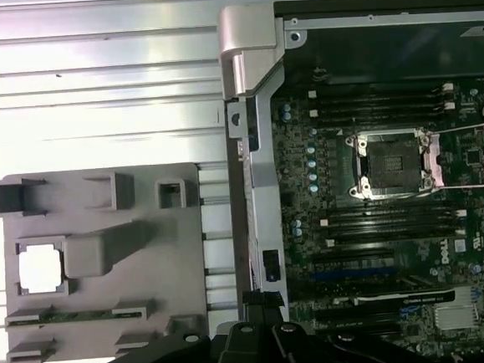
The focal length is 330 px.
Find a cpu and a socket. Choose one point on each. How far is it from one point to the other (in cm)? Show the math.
Cpu: pixel (39, 271), depth ~ 34.7 cm
Socket: pixel (390, 159), depth ~ 36.1 cm
Offset across the image ~ 39.6 cm
Depth offset = 36.1 - 34.7 = 1.4 cm
Total distance = sqrt(offset across the image**2 + depth offset**2) = sqrt(39.6**2 + 1.4**2) = 39.6 cm
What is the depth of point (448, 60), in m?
0.32
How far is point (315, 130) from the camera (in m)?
0.35
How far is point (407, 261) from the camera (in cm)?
36.0
